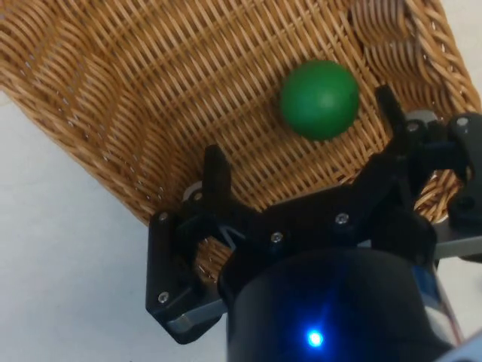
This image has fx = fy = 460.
the ball real width: 4.4 centimeters.
Euclidean distance the weave at pixel (151,90) to the ball at pixel (320,100): 10.0 centimeters.
